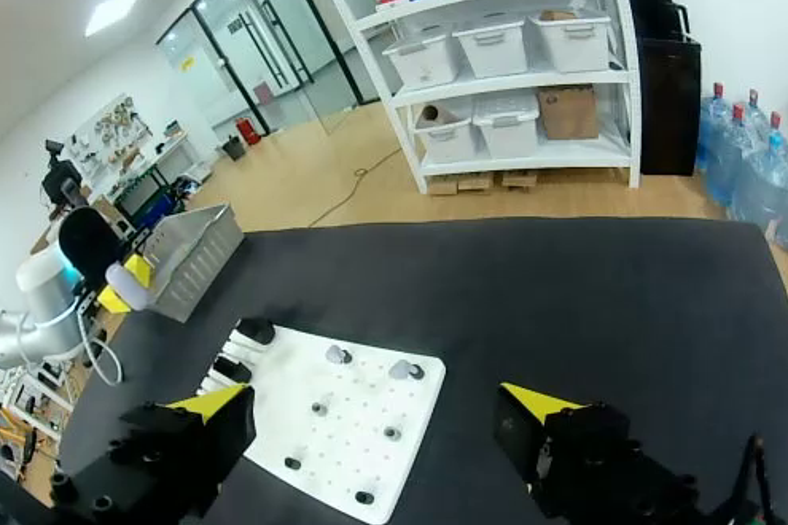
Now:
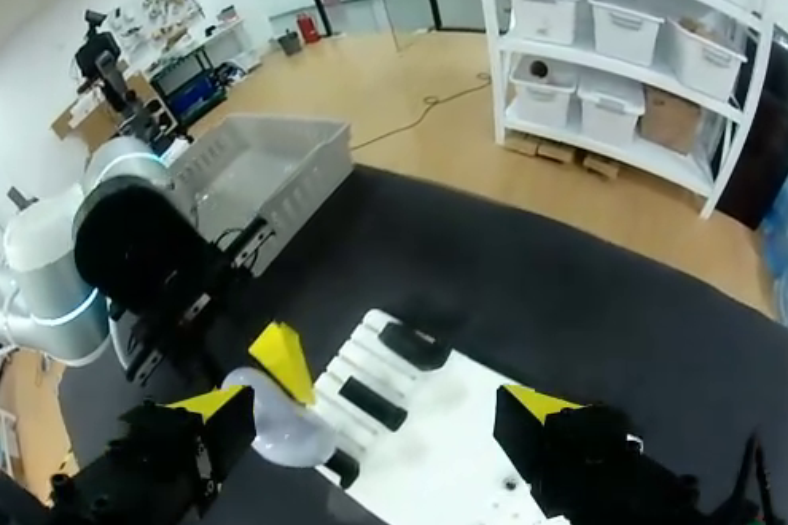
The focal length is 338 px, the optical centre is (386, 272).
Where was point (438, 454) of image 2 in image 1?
[275, 397]
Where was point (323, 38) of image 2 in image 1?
[263, 138]
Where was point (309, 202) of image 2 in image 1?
[213, 265]
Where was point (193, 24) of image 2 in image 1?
[143, 144]
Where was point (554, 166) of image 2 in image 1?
[477, 195]
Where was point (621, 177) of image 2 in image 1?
[541, 182]
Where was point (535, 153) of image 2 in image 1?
[457, 190]
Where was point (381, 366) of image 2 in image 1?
[245, 350]
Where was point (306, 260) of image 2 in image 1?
[213, 302]
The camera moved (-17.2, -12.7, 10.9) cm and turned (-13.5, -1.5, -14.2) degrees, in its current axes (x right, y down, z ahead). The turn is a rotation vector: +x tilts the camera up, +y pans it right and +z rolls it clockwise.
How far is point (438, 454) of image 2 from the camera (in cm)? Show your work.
Match in image 1: (275, 397)
Lens distortion: too large to triangulate
Estimated depth ≈ 24.4 cm
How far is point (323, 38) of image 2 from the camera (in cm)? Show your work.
Match in image 1: (263, 138)
Lens distortion: too large to triangulate
Estimated depth ≈ 359.3 cm
